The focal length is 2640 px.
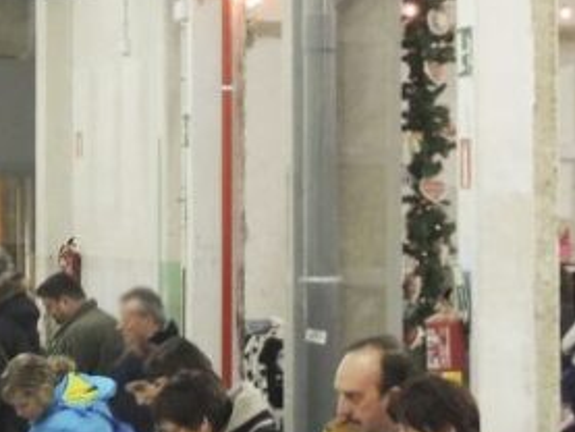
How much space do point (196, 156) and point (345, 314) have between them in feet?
12.6

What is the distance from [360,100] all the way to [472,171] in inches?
124

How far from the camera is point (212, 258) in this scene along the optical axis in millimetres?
19464

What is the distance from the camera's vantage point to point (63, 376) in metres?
9.16

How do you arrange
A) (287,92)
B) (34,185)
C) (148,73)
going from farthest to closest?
(34,185)
(148,73)
(287,92)

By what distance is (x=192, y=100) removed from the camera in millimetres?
19422

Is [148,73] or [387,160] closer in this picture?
[387,160]

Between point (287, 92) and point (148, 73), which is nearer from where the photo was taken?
point (287, 92)

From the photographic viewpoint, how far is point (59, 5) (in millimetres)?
26361

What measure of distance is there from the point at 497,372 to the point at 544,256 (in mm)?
605

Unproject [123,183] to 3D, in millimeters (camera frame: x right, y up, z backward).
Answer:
(-1459, 286, -23465)

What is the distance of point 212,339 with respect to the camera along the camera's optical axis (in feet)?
63.2

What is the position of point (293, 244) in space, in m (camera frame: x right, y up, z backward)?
(0.04, -0.17, -15.72)

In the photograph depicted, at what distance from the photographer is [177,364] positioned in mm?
8661

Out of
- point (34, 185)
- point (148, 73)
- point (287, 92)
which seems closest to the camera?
point (287, 92)

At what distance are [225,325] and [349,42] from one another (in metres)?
3.56

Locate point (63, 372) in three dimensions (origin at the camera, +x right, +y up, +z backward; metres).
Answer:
(-0.78, -0.54, -9.14)

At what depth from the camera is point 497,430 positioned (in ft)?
41.9

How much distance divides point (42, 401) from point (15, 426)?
1.13m

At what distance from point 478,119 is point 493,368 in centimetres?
120

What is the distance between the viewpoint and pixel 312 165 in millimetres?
15576

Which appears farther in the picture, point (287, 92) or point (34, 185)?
point (34, 185)

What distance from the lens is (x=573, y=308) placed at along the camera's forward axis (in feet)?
61.2
